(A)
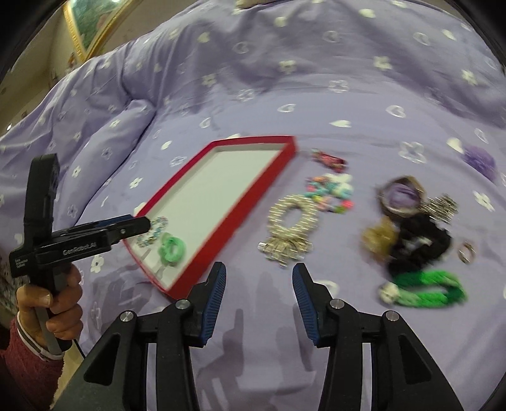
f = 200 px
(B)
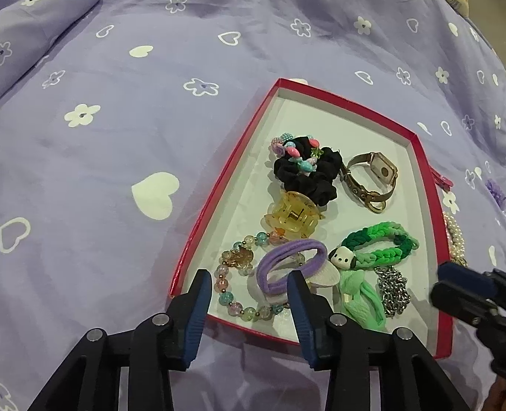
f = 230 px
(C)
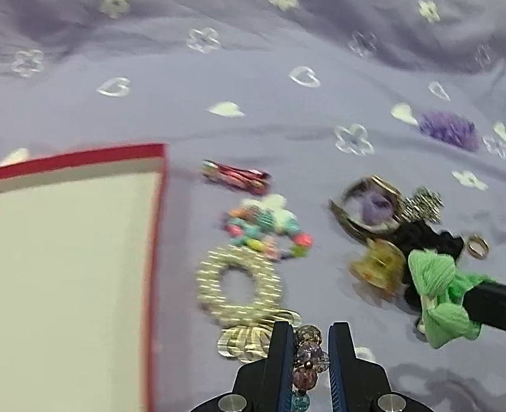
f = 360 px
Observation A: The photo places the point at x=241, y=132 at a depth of 16.5 inches.
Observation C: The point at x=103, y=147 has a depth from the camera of 13.6 inches.
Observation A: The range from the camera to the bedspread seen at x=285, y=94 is 16.3 inches.
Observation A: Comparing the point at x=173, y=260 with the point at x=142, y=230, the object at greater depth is the point at x=173, y=260.
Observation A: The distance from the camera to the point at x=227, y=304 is 6.8 inches.
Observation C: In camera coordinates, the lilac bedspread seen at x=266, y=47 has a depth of 19.0 inches.
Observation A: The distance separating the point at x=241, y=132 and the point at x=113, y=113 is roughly 30.4 inches.
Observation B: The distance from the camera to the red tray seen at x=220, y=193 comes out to 6.6 inches.
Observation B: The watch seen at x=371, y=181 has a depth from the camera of 8.8 inches.
